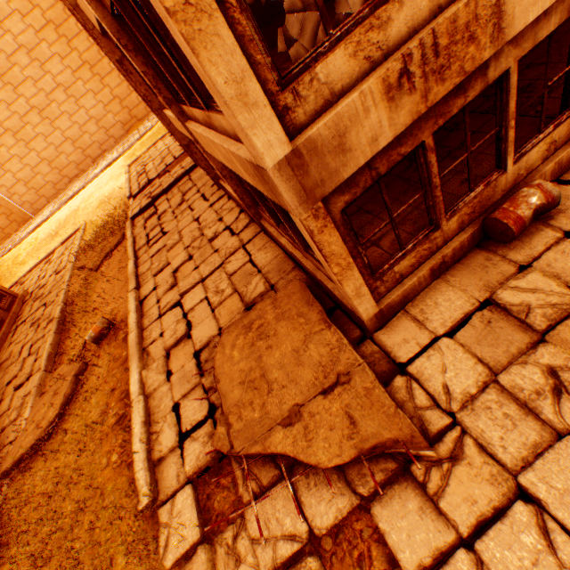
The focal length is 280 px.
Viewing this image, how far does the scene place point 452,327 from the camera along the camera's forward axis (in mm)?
4422

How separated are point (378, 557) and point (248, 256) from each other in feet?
22.3

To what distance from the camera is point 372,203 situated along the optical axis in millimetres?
6406

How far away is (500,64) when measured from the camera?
11.3 ft

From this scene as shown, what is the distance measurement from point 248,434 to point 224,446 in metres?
0.48

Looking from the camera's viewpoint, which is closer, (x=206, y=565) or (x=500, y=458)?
(x=500, y=458)

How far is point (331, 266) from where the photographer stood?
3822mm

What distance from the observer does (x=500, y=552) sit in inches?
114

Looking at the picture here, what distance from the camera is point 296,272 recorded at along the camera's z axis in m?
6.88

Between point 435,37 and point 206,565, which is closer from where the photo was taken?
point 435,37

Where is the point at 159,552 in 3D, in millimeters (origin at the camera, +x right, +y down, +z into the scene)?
(-2075, 4439, 4727)

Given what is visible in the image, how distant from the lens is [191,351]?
23.6 feet

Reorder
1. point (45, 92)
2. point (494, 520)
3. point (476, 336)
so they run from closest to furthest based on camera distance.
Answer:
point (494, 520) < point (476, 336) < point (45, 92)

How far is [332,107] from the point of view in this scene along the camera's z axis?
2.84m

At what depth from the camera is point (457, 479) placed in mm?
3383

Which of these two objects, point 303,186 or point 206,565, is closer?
point 303,186

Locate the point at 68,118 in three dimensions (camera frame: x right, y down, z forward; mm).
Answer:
(-26514, -20416, 34844)

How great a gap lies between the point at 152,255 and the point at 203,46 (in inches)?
437

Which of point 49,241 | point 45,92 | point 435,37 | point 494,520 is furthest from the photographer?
point 45,92

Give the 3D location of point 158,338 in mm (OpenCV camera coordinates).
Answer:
(-3624, 1549, 8195)

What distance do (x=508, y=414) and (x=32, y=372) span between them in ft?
54.6

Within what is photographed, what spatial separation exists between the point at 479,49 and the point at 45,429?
12.0 metres

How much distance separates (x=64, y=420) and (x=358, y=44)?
10825 mm
